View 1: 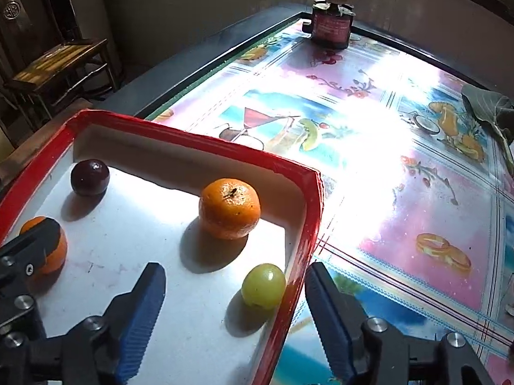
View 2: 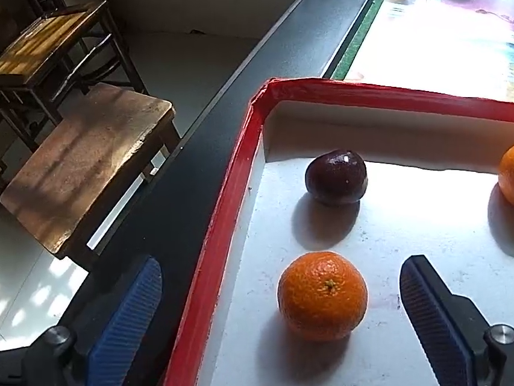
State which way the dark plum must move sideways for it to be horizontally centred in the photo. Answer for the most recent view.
left
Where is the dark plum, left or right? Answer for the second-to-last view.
left
